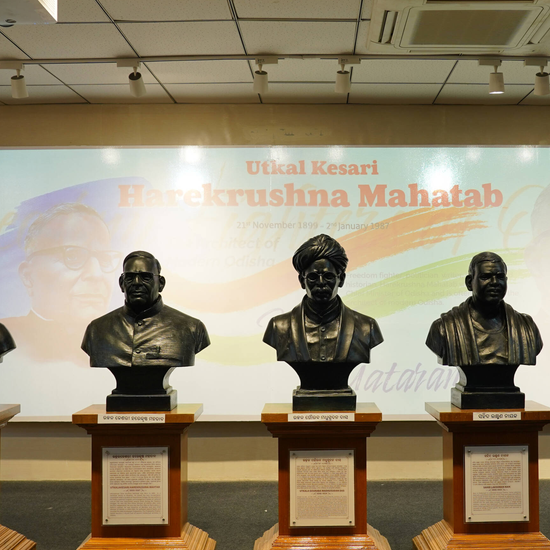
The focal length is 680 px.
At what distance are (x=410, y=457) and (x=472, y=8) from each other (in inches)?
128

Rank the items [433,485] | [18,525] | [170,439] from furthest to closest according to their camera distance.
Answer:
[433,485], [18,525], [170,439]

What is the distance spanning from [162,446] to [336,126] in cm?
301

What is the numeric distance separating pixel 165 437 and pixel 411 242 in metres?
2.68

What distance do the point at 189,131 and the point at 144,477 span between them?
295 cm

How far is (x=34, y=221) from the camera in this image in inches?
209

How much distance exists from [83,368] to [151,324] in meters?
2.02

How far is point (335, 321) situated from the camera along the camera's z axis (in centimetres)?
344

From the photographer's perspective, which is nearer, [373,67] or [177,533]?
[177,533]

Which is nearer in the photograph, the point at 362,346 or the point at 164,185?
the point at 362,346

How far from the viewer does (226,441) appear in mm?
5242

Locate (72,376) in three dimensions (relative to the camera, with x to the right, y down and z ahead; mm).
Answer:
(-1562, 787, 5254)

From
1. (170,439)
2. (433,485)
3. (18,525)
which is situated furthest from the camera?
(433,485)

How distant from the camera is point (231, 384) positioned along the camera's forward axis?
5.20 metres

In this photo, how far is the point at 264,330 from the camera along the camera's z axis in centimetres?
502

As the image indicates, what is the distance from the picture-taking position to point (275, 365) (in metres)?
5.20

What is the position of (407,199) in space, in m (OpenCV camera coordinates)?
(1.03, -0.59, 5.22)

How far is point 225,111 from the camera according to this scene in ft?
17.6

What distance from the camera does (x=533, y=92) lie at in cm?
490

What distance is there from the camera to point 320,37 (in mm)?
4185

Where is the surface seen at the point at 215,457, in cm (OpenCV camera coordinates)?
(-46, 142, 525)

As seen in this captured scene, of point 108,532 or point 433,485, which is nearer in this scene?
point 108,532

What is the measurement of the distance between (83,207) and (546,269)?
3.61 m
